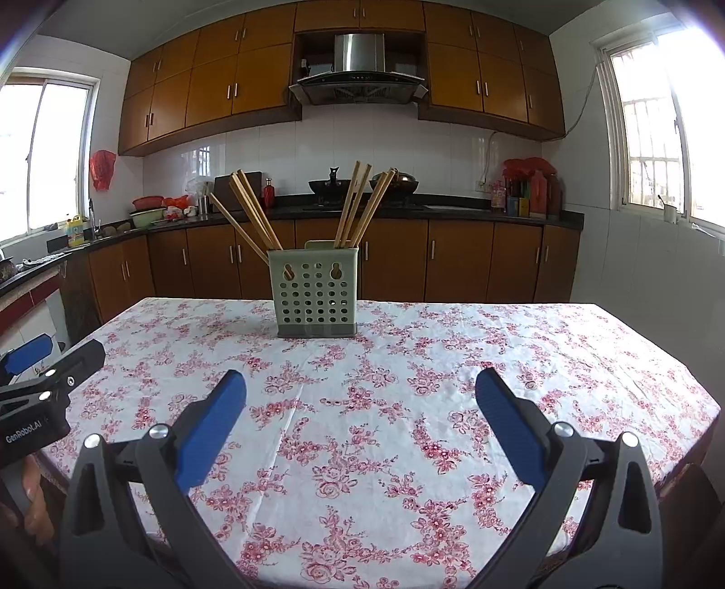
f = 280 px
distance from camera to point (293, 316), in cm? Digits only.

41.8

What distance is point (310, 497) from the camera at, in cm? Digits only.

17.7

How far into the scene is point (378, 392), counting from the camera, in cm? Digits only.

30.9

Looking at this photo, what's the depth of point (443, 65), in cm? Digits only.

130.2

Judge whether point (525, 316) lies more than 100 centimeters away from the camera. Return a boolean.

False

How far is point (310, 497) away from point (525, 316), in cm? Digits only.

52.0

